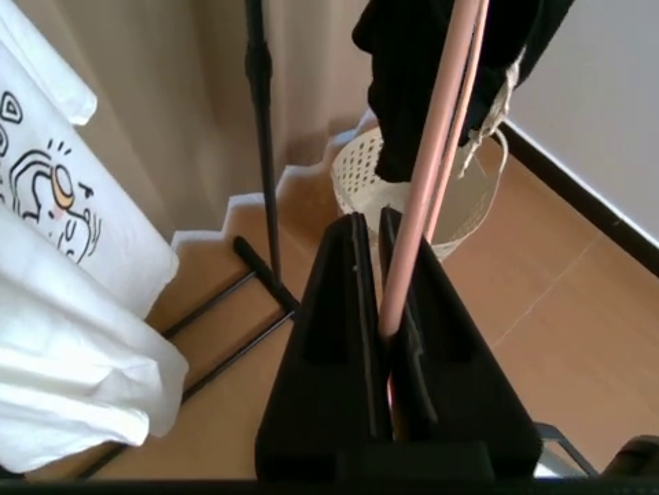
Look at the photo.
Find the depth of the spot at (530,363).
1.275 m.
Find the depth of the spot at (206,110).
0.988 m.
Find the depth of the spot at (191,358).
1.170 m.
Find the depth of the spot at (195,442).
1.073 m.
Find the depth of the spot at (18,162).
0.463 m.
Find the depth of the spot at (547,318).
1.345 m.
